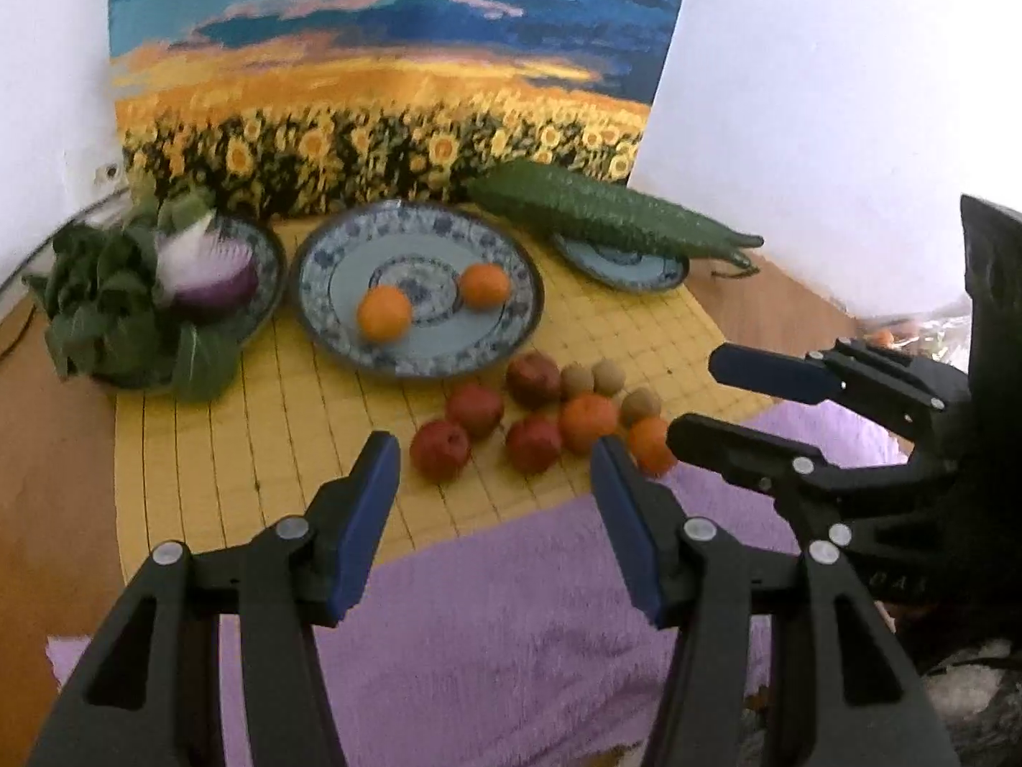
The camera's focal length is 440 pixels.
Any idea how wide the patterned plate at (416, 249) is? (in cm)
17.2
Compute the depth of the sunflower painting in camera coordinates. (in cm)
24.8
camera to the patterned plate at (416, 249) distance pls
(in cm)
33.3
